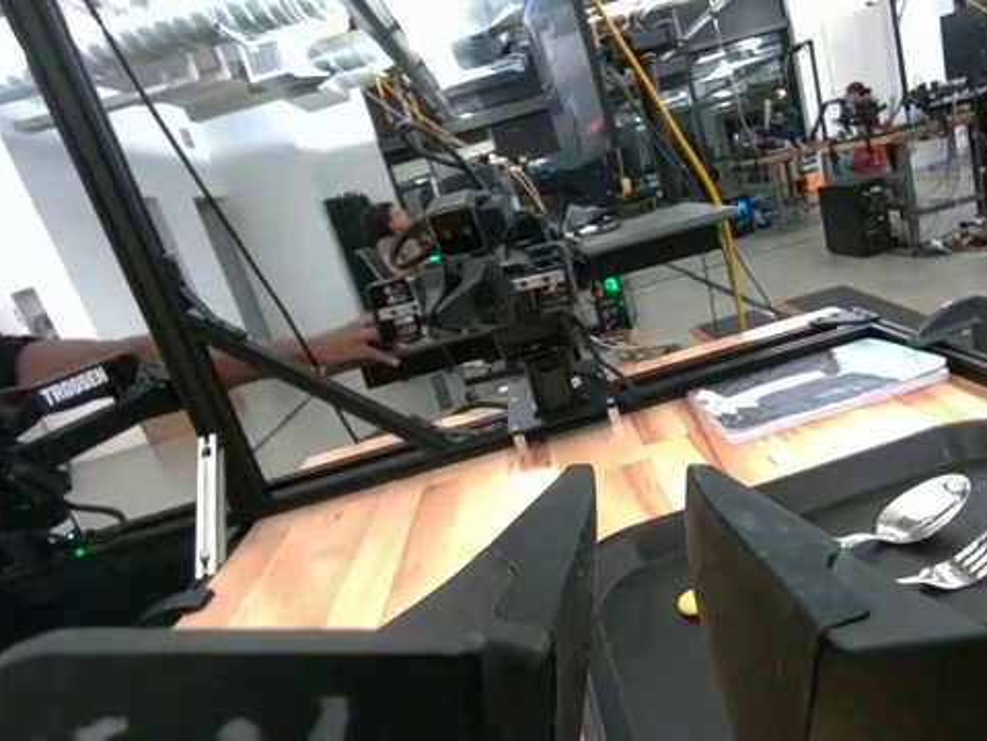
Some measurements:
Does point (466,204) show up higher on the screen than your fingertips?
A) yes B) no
A) yes
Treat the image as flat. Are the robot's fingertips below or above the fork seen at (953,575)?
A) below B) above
B) above
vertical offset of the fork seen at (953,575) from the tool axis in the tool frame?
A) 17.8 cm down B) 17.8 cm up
A) 17.8 cm down
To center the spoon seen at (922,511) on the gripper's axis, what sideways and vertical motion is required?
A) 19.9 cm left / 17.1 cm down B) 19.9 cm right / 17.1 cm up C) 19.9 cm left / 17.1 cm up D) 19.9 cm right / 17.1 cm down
D) 19.9 cm right / 17.1 cm down
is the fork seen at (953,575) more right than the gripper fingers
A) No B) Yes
B) Yes
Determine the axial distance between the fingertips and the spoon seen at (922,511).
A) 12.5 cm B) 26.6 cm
B) 26.6 cm
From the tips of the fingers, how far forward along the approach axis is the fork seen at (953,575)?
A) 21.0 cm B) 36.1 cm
A) 21.0 cm
